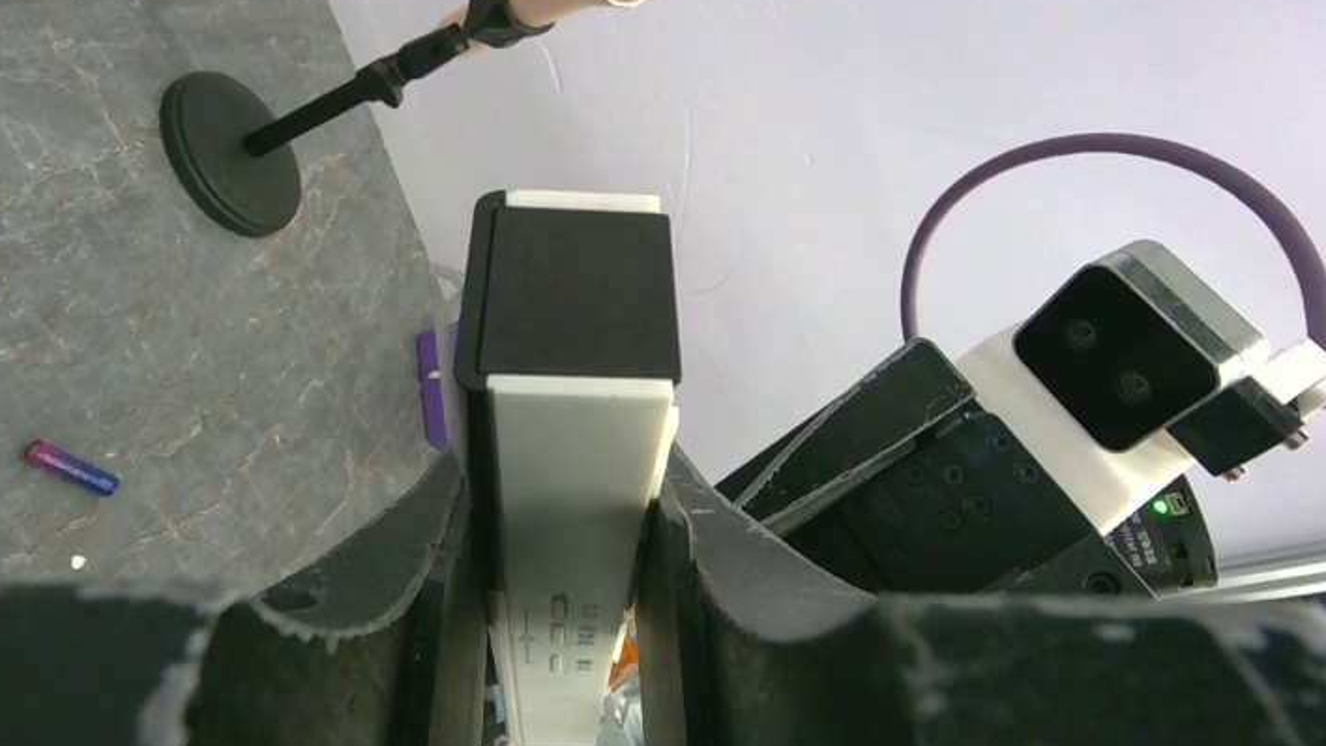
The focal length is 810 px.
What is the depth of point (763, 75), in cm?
74.6
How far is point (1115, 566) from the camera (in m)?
0.194
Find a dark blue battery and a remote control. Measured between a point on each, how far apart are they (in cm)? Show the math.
Dark blue battery: pixel (72, 469), depth ≈ 37.0 cm
Remote control: pixel (572, 428), depth ≈ 8.6 cm
Difference across the image ≈ 23.9 cm
Depth difference = 37.0 - 8.6 = 28.4 cm
Distance = sqrt(difference across the image^2 + depth difference^2) = sqrt(23.9^2 + 28.4^2) = 37.1 cm
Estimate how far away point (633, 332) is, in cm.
8.4
